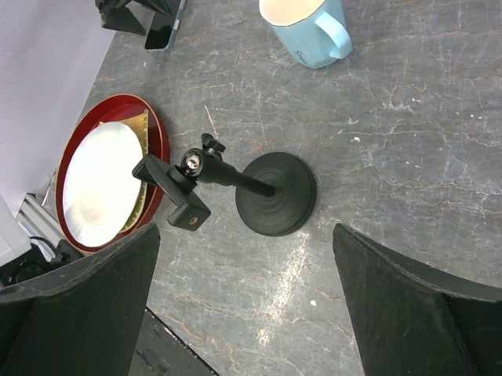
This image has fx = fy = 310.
From the end effector fingertips to the stand @ [276, 192] it is twenty-five centimetres.
The distance from the fingertips to the light blue mug is twenty-seven centimetres.
